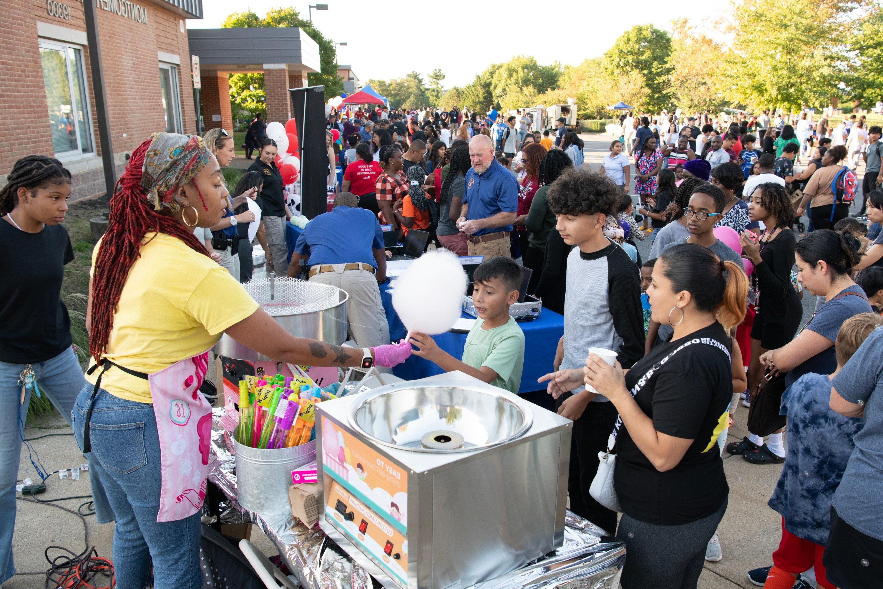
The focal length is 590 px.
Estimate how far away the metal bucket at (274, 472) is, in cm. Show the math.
Endpoints: (235, 456), (315, 456)
True span ≈ 25.4 cm
Apparent span = 315 − 235 = 80 px
Distance from the camera = focal length × true span ÷ apparent span = 590 × 25.4 ÷ 80 = 187.3 cm
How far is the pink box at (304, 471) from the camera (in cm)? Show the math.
Endpoints: (291, 472), (317, 472)
True span ≈ 8.2 cm
Apparent span = 317 − 291 = 26 px
Distance from the camera = focal length × true span ÷ apparent span = 590 × 8.2 ÷ 26 = 186.1 cm
